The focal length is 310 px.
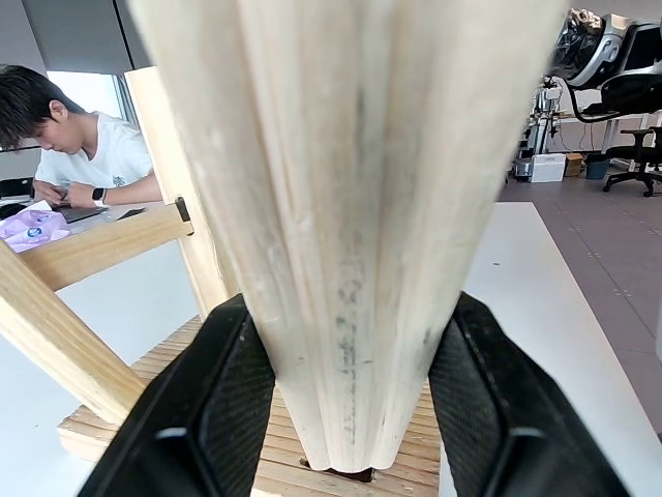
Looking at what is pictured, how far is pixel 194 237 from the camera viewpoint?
0.870ft

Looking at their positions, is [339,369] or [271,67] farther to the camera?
[339,369]

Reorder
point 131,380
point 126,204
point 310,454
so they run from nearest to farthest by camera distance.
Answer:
point 310,454 < point 131,380 < point 126,204

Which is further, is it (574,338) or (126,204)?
(126,204)

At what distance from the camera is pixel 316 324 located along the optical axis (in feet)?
0.21

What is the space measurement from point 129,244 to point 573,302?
401mm

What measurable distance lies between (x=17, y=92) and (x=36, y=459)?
3.655ft

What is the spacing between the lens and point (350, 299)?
0.06 metres

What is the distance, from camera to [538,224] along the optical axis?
532mm

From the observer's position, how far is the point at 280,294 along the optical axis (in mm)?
61

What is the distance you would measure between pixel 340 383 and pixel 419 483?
0.370ft

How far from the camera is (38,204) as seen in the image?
2.205 feet

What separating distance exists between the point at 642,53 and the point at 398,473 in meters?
0.41

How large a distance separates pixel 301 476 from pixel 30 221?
802mm

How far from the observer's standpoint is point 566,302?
12.81 inches

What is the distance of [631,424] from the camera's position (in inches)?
7.82

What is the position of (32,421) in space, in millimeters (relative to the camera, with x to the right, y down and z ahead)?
(-240, 118, 239)

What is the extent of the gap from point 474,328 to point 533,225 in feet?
1.83

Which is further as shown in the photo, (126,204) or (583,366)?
(126,204)

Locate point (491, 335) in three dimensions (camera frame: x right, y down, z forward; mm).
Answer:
(30, 13, 63)

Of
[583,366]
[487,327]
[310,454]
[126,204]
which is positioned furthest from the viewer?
[126,204]

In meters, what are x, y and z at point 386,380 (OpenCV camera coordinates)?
(0.011, 0.028, 0.079)

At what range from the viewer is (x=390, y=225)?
0.05 meters
